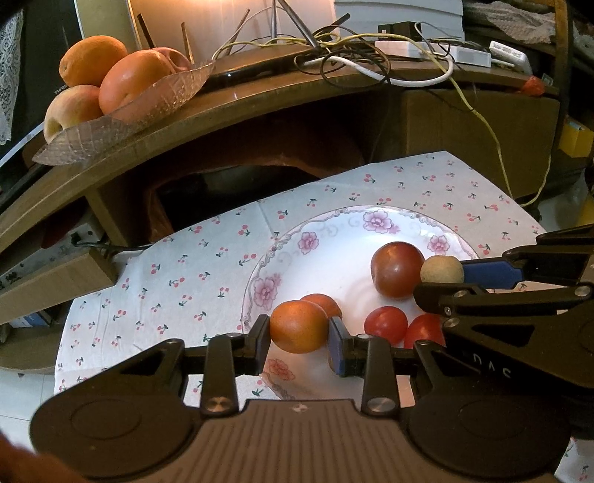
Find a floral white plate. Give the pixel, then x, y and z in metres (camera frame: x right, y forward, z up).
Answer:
(334, 256), at (0.030, 0.240, 0.001)

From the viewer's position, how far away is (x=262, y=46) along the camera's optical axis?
38.9 centimetres

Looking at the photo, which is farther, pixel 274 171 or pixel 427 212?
pixel 274 171

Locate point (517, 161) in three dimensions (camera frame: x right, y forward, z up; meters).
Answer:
(0.412, 0.379, 0.181)

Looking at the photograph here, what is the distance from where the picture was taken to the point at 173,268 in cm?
28.1

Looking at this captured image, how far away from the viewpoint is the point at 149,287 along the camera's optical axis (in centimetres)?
26.8

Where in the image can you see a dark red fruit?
[396, 268]

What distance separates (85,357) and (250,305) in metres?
0.204

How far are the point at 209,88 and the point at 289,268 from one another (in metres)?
0.287

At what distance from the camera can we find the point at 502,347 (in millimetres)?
64

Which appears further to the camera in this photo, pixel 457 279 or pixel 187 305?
pixel 187 305

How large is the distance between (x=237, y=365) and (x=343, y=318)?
0.115m

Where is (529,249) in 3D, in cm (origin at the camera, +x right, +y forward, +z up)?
(12.6, 11.2, 0.5)

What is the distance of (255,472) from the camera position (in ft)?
0.128

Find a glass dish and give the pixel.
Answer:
(123, 126)

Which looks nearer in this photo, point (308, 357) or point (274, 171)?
point (308, 357)

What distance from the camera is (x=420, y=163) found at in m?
0.330

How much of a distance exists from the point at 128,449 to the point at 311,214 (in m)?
0.278

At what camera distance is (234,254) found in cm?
27.9

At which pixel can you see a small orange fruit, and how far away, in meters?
[299, 326], 0.141 meters

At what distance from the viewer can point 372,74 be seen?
0.249 metres
